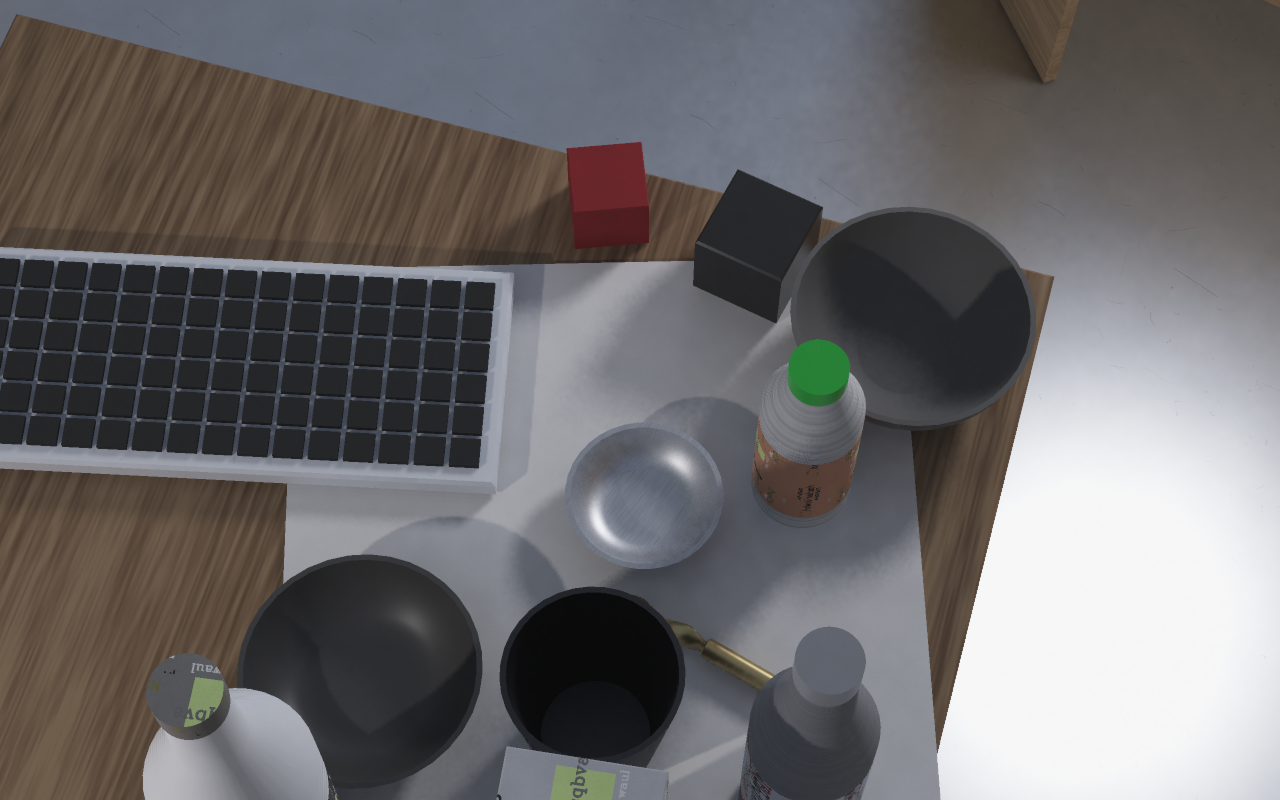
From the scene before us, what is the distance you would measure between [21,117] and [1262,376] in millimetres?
1395

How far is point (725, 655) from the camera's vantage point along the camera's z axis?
1.224 metres

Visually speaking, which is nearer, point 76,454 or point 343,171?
point 76,454

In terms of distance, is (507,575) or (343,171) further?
(343,171)

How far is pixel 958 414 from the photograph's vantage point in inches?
49.89

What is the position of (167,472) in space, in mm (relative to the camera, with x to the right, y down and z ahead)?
(-254, 39, 1271)

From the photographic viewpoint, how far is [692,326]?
1318mm

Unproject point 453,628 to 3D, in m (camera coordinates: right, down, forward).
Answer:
(-0.097, 0.118, 1.221)

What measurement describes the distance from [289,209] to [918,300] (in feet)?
1.187

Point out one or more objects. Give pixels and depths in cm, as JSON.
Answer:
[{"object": "bottle", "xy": [808, 436], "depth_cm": 116.9}, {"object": "bowl", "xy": [368, 664], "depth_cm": 123.0}]

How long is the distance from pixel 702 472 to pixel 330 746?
24.3 centimetres

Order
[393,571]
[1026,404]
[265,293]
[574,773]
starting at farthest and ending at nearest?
[1026,404], [265,293], [393,571], [574,773]

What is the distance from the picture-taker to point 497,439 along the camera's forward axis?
4.181 ft

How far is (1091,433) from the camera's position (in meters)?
2.331

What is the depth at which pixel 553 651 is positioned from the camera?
3.881 feet

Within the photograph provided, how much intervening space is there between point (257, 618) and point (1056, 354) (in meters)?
1.320

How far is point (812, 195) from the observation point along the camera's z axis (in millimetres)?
2444

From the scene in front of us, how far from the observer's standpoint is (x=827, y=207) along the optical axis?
243.8 centimetres
